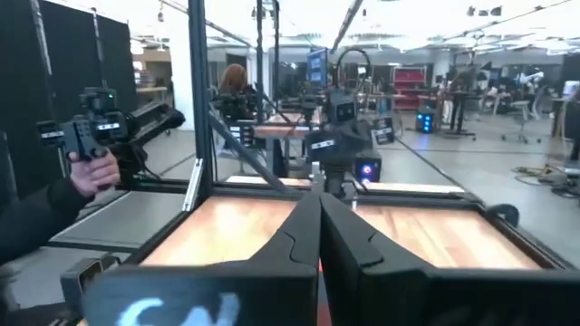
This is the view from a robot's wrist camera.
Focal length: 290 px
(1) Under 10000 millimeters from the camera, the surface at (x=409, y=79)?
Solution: yes
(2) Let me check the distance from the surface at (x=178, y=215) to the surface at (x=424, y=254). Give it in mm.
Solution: 580 millimeters
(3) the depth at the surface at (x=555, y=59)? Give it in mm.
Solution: 4625 millimeters
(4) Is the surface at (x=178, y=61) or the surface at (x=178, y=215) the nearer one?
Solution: the surface at (x=178, y=215)
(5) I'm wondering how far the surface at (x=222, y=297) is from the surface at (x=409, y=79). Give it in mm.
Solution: 5388 millimeters
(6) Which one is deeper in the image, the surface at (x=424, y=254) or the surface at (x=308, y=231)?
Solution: the surface at (x=424, y=254)
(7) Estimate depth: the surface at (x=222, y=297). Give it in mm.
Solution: 34 millimeters
